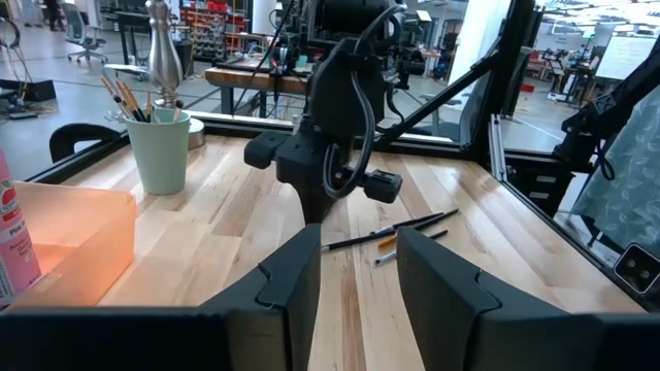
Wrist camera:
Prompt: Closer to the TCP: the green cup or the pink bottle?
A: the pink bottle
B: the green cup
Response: A: the pink bottle

